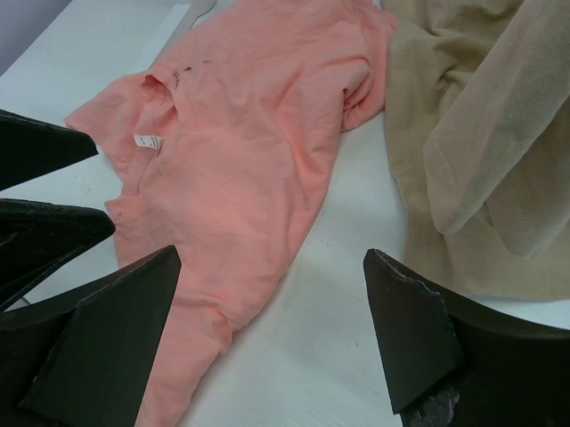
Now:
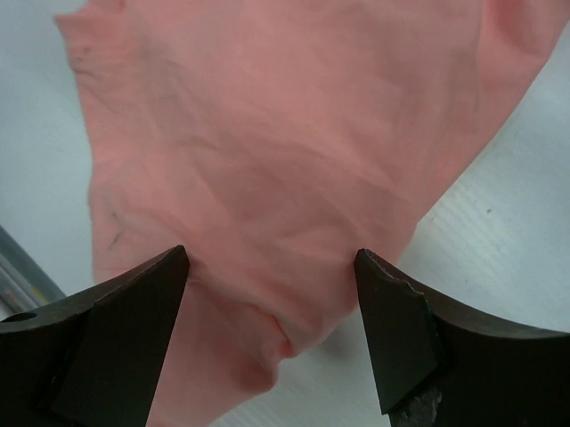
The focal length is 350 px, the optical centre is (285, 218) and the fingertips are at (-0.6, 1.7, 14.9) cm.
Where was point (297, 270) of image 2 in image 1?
[227, 288]
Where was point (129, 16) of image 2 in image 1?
[141, 196]
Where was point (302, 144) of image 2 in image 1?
[224, 231]
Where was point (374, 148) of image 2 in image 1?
[258, 226]
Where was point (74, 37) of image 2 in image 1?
[114, 209]
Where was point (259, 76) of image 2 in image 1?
[203, 208]
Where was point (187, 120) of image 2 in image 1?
[170, 233]
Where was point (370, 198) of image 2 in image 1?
[260, 245]
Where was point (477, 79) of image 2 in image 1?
[302, 187]
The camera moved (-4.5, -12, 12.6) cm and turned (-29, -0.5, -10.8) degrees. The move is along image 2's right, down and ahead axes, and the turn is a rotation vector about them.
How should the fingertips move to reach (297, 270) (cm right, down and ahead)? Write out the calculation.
Same point in image 1: (227, 288)
Lens distortion: small
Corrected for the turn = (227, 288) rotated by (29, 0.5, 10.8) degrees = (233, 95)
Disparity in y = 95 - 270 = -175 px
Pixels from centre = 95 - 218 = -123 px
Depth = (focal length * move down - pixels from centre * move ahead) / disparity = (350 * (-12) - (-123) * 12.6) / (-175) = (-4200 - (-1549.8)) / (-175) = -2650.2 / (-175) = 15.1 cm
Right of the camera = (x - centre x) * depth / focal length = (297 - 285) * 15.1 / 350 = 0.5 cm
Down from the camera = (y - centre y) * depth / focal length = (270 - 218) * 15.1 / 350 = 2.2 cm
From the fingertips = (right, down, depth) - fingertips = (0.5, 2.2, 15.1) - (-0.6, 1.7, 14.9) = (1.1, 0.5, 0.2) cm
Is that point where the fingertips would close? yes
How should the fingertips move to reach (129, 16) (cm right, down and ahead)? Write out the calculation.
Same point in image 1: (141, 196)
Lens distortion: small
Corrected for the turn = (141, 196) rotated by (29, 0.5, 10.8) degrees = (142, -39)
Disparity in y = -39 - 16 = -55 px
Pixels from centre = -39 - 218 = -257 px
Depth = (focal length * move down - pixels from centre * move ahead) / disparity = (350 * (-12) - (-257) * 12.6) / (-55) = (-4200 - (-3238.2)) / (-55) = -961.8 / (-55) = 17.5 cm
Right of the camera ~ -7.9 cm
Down from the camera ~ -10.3 cm
From the fingertips = (right, down, depth) - fingertips = (-7.9, -10.3, 17.5) - (-0.6, 1.7, 14.9) = (-7.3, -12.0, 2.6) cm
Is that point where the fingertips would close? no
